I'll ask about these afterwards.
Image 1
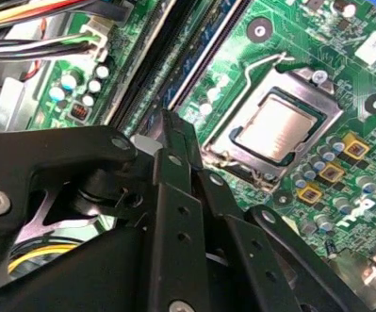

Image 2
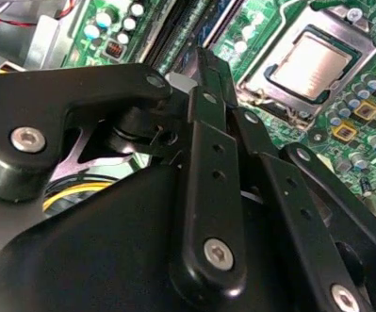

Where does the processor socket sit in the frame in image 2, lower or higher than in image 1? Higher.
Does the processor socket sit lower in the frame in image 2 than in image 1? No.
